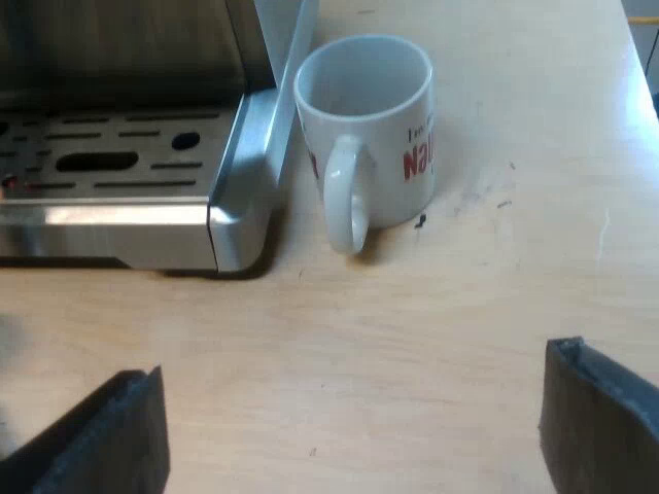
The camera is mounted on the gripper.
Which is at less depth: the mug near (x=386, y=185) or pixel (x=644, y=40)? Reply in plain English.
Looks like the mug near (x=386, y=185).
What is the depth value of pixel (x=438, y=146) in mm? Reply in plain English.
Somewhere near 460 millimetres.
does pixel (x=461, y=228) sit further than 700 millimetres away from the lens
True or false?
false
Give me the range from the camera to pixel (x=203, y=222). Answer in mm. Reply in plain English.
369 millimetres, roughly.
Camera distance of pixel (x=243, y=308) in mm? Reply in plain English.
About 392 millimetres from the camera.
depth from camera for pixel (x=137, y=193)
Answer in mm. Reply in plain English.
I'd say 385 millimetres.
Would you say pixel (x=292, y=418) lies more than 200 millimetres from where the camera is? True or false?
true
